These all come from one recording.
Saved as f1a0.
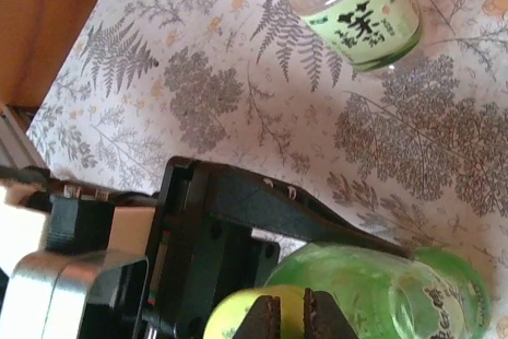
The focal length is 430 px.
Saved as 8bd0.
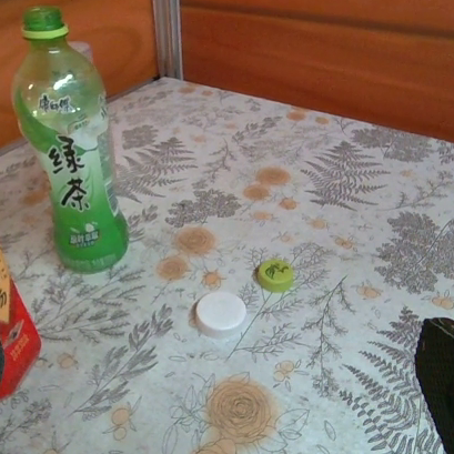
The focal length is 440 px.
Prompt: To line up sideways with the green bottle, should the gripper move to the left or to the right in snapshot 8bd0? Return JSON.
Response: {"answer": "left"}

